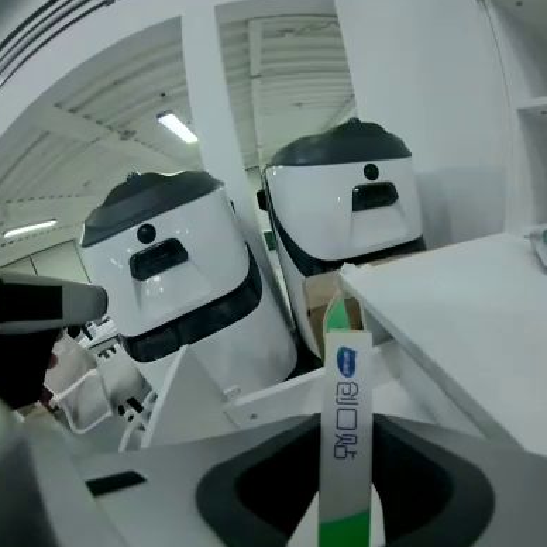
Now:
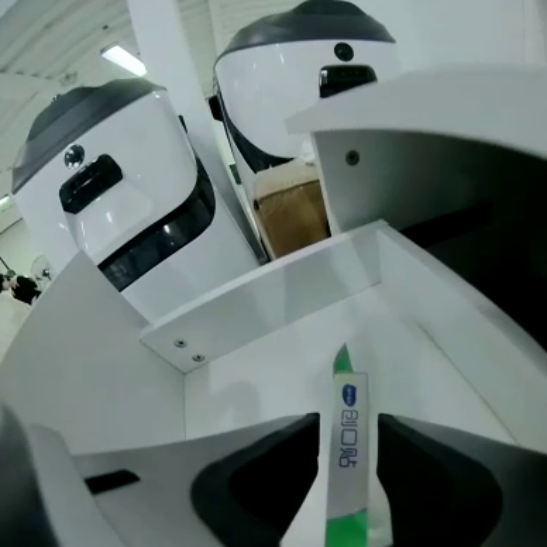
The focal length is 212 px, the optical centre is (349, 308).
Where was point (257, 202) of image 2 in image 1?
[310, 310]
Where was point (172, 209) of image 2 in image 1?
[227, 292]
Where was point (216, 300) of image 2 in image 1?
[286, 391]
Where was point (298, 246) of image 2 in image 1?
hidden
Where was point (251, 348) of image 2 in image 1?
hidden
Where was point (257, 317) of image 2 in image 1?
[311, 403]
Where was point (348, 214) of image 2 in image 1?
[379, 333]
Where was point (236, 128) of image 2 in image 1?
[283, 228]
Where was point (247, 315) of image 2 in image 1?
[305, 401]
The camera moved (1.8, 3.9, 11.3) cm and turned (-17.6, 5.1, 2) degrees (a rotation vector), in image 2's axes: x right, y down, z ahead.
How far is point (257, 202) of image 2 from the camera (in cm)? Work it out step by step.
In image 1: (310, 310)
Lens distortion: too large to triangulate
Depth by eye ≈ 28.1 cm
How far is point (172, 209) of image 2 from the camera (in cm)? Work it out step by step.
In image 1: (227, 292)
Lens distortion: too large to triangulate
Depth by eye ≈ 43.0 cm
